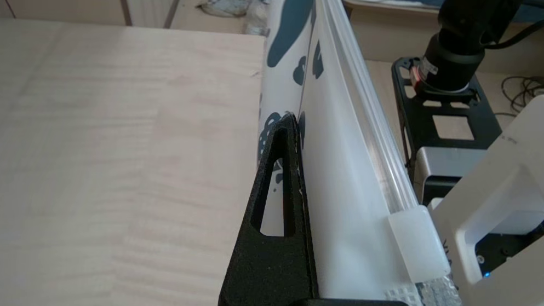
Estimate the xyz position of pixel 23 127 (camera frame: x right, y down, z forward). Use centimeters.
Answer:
(-21.6, -2.2, 30.2)

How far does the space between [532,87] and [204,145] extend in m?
1.730

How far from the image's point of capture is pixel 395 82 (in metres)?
0.639

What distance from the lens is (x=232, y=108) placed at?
33.8 centimetres

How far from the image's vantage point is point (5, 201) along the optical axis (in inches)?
10.25

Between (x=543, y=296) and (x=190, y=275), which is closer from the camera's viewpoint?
(x=190, y=275)

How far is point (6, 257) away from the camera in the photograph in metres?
0.236

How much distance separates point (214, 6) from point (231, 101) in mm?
1416

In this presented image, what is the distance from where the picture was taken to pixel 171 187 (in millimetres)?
281

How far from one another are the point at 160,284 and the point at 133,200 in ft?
0.229

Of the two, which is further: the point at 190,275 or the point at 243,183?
the point at 243,183

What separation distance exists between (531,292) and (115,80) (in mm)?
414

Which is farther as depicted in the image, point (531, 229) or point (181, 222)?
point (531, 229)

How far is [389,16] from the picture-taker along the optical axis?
4.413ft

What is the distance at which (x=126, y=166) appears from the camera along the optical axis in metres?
0.288

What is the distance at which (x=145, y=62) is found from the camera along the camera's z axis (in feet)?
1.204

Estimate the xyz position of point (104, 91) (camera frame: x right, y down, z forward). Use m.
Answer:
(-0.162, -0.060, 0.337)

